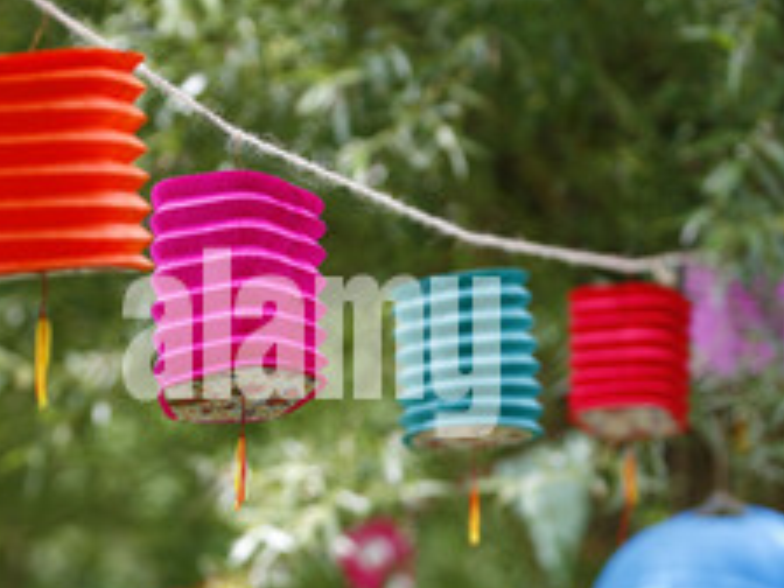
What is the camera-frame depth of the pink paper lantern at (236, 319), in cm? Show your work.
Edges: (240, 171), (240, 507)
Real size parallel to the image plane ≈ 39.6 cm
Size in the image = 507 - 171 = 336 px
Focal length ≈ 1740 px
Depth = focal length * real size / size in the image = 1740 * 39.6 / 336 = 205.1 cm
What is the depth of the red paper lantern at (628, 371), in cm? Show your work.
Edges: (626, 280), (626, 443)
Real size parallel to the image plane ≈ 27.5 cm
Size in the image = 443 - 280 = 163 px
Depth = focal length * real size / size in the image = 1740 * 27.5 / 163 = 293.6 cm
